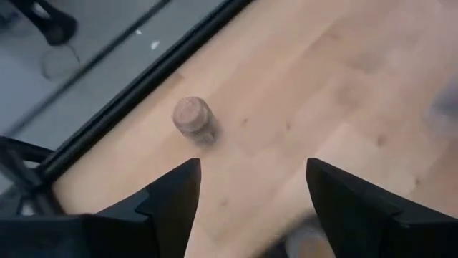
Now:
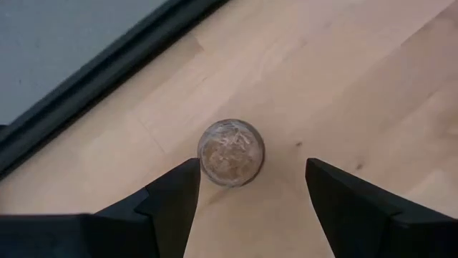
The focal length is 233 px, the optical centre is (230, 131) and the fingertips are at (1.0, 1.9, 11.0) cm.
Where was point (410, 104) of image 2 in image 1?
[316, 85]
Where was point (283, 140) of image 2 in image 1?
[235, 119]
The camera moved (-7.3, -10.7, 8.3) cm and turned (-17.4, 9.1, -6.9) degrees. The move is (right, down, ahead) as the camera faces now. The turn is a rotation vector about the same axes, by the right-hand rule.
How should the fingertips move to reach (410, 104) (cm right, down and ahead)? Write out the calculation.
In image 1: (316, 85)
Lens distortion: small
Corrected for the turn = (316, 85) rotated by (17.4, -9.1, 6.9) degrees = (292, 18)
Disparity in x = 292 - 410 = -118 px
Pixels from centre = 292 - 230 = 62 px
Depth = (focal length * move right - pixels from centre * move ahead) / disparity = (233 * (-7.3) - 62 * 8.3) / (-118) = (-1700.9 - 514.6) / (-118) = -2215.5 / (-118) = 18.8 cm
Right of the camera ~ 14.7 cm
Down from the camera ~ -2.2 cm
Offset = (right, down, depth) - fingertips = (14.7, -2.2, 18.8) - (1.0, 1.9, 11.0) = (13.7, -4.1, 7.8) cm
Would the fingertips close on that exact spot? no
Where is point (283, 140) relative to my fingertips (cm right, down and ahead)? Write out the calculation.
In image 1: (235, 119)
Lens distortion: small
Corrected for the turn = (235, 119) rotated by (17.4, -9.1, 6.9) degrees = (203, 43)
Disparity in y = 43 - 140 = -97 px
Pixels from centre = 43 - 131 = -88 px
Depth = (focal length * move down - pixels from centre * move ahead) / disparity = (233 * (-10.7) - (-88) * 8.3) / (-97) = (-2493.1 - (-730.4)) / (-97) = -1762.7 / (-97) = 18.2 cm
Right of the camera = (x - centre x) * depth / focal length = (283 - 230) * 18.2 / 233 = 4.1 cm
Down from the camera = (y - centre y) * depth / focal length = (140 - 131) * 18.2 / 233 = 0.7 cm
Offset = (right, down, depth) - fingertips = (4.1, 0.7, 18.2) - (1.0, 1.9, 11.0) = (3.1, -1.2, 7.2) cm
Would the fingertips close on that exact spot? no
